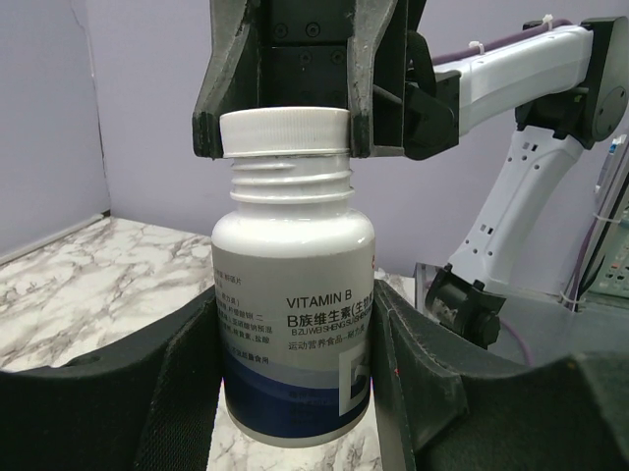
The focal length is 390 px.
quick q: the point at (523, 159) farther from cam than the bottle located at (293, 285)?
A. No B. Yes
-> B
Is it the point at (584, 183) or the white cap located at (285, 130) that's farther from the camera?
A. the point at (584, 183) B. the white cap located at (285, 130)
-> A
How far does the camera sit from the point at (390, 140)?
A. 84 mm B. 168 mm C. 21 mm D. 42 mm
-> B
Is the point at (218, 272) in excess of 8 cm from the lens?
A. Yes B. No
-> A
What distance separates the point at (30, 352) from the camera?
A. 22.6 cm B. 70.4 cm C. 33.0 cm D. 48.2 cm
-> D
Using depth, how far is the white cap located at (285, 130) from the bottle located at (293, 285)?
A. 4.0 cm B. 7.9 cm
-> A
